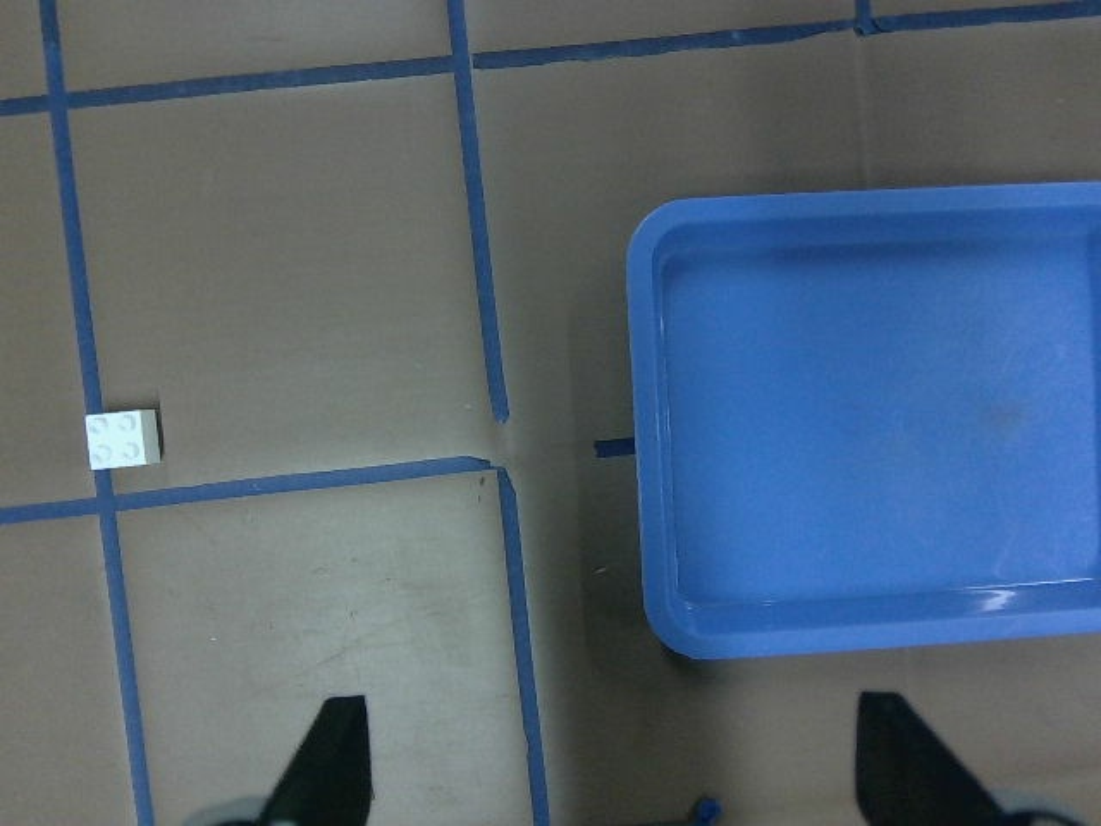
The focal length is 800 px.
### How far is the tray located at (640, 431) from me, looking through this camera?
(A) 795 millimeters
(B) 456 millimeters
B

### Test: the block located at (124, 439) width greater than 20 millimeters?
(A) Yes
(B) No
A

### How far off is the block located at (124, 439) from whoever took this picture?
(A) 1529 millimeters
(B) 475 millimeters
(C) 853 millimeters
B

